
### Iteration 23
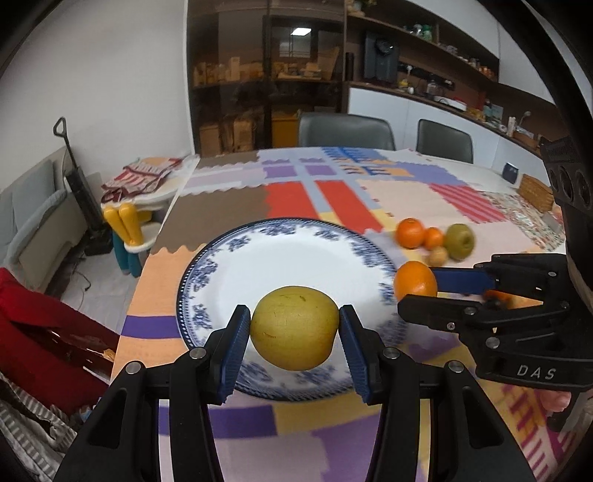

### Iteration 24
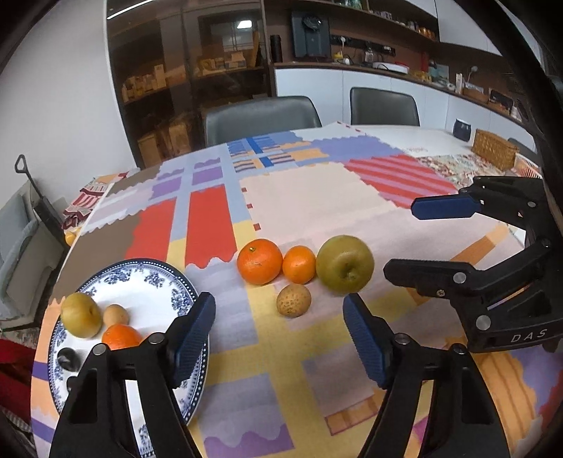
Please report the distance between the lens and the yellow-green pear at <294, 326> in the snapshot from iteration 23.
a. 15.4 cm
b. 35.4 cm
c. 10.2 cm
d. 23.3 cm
c

